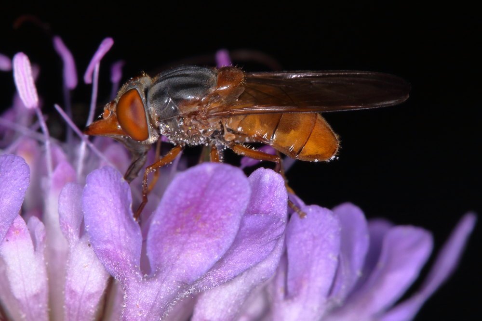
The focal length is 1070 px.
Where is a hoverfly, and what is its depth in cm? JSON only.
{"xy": [238, 111], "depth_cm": 4.1}
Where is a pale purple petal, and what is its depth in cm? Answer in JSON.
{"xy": [253, 229], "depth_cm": 3.7}
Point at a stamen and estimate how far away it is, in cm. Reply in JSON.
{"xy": [31, 97], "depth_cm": 4.3}
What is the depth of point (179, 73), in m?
0.04
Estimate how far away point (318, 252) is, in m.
0.04
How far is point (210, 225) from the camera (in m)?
0.04
